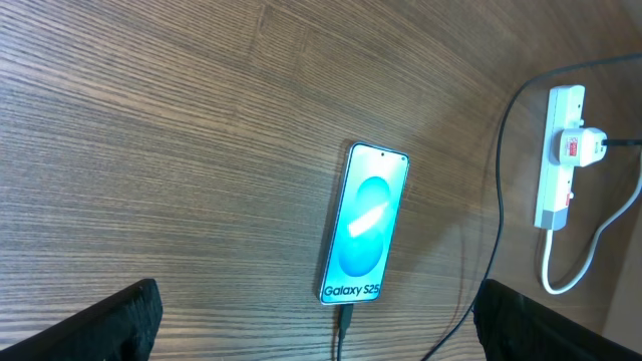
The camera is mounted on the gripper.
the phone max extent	14.4 cm
